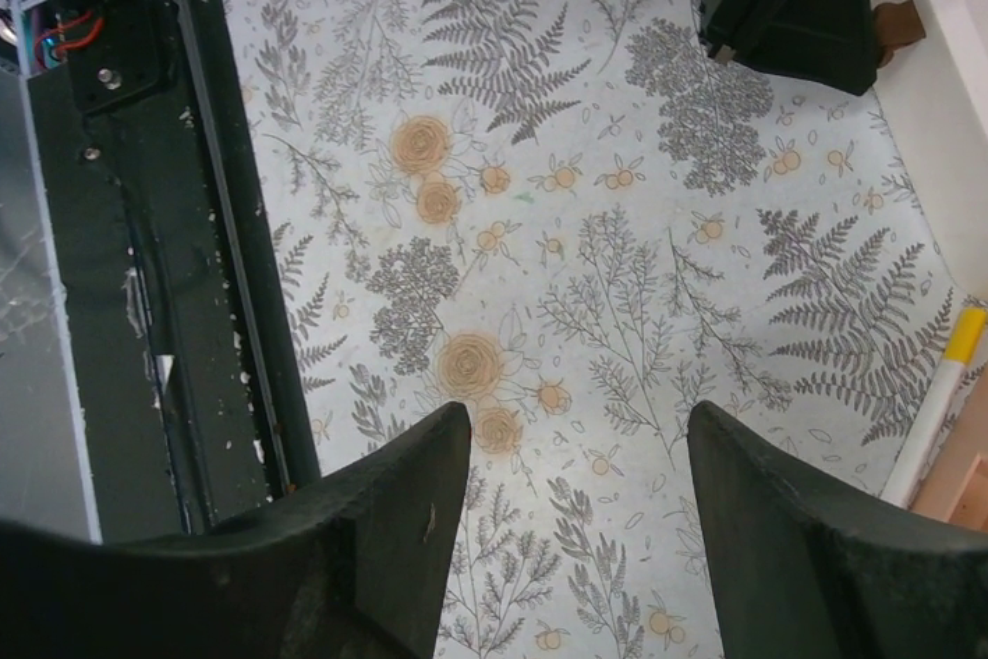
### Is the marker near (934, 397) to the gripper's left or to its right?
right

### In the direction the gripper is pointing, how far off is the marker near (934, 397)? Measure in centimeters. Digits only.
9.5

